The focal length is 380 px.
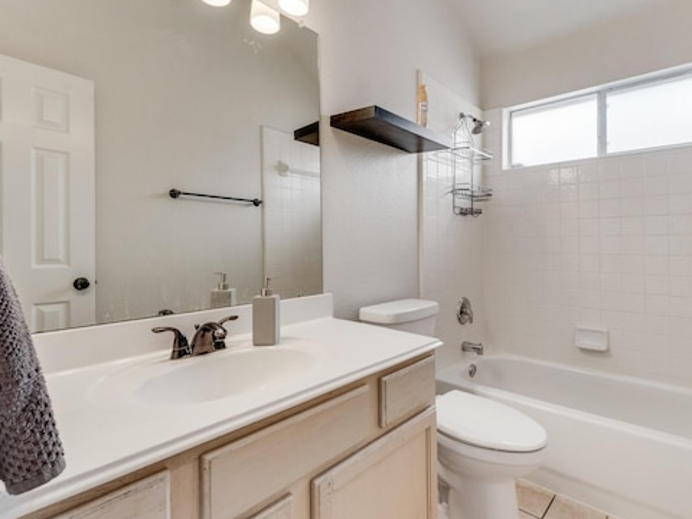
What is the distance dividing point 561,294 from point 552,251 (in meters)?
0.28

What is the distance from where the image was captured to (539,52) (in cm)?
226

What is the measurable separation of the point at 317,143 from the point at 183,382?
96cm

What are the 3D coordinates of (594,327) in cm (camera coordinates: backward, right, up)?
(-212, 150, -41)

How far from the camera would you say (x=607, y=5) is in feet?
6.27

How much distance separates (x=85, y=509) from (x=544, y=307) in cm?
241

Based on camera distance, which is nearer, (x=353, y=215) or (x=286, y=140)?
(x=286, y=140)

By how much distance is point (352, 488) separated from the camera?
91 cm

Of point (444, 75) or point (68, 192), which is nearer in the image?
point (68, 192)

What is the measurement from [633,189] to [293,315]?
2010 mm

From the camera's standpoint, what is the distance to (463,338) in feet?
7.61

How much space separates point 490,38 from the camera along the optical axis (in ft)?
7.64

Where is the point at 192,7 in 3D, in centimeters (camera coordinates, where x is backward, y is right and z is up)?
(-116, -45, 75)

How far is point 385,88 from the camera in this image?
5.84ft

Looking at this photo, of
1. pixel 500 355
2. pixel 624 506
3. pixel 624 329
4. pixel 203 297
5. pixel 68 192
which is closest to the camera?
pixel 68 192

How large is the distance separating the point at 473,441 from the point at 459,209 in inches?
55.8

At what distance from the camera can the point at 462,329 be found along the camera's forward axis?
7.59ft

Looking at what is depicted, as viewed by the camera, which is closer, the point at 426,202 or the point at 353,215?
the point at 353,215

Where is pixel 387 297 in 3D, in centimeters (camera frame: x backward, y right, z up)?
(-181, 21, -18)

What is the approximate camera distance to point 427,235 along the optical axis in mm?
2061

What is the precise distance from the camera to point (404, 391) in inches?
40.8

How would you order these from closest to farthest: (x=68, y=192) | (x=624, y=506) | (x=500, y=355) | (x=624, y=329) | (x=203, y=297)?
(x=68, y=192), (x=203, y=297), (x=624, y=506), (x=624, y=329), (x=500, y=355)

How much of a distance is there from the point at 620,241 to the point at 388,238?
1.40 m
